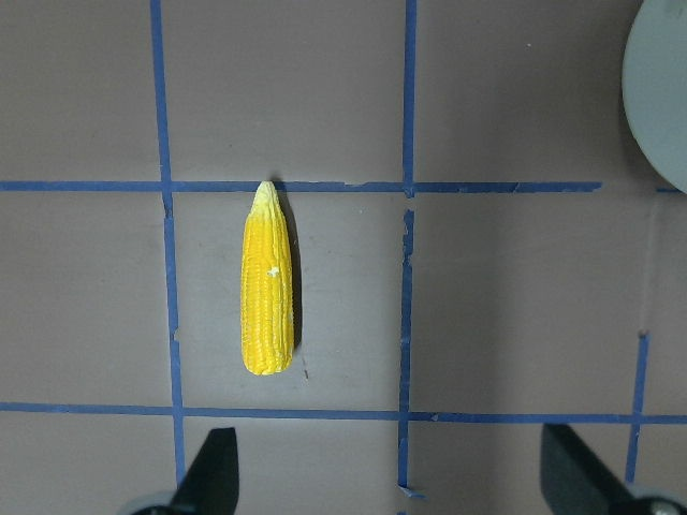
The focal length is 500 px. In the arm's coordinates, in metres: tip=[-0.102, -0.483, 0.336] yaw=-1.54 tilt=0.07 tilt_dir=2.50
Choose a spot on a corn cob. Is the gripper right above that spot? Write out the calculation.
Corn cob: pixel (265, 262)
Where the gripper would land: (372, 263)
Gap right in the picture ≈ -0.102 m
Gap up in the picture ≈ 0.006 m
Picture right, in the arm's axes = (cos(yaw), sin(yaw)) = (cos(-1.54), sin(-1.54)) = (0.031, -1.000)
Picture up, in the arm's axes = (-sin(yaw), cos(yaw)) = (1.000, 0.031)
Move = gap right × picture right + gap up × picture up = -0.102 × (0.031, -1.000) + 0.006 × (1.000, 0.031) = (0.003, 0.102) m
Goal = tip + move = (-0.102, -0.483) + (0.003, 0.102) = (-0.099, -0.381) m
Length of the move = √(0.003² + 0.102²) = 0.102 m
Lined up (within 0.02 m)? 0.102 ≥ 0.02, so no
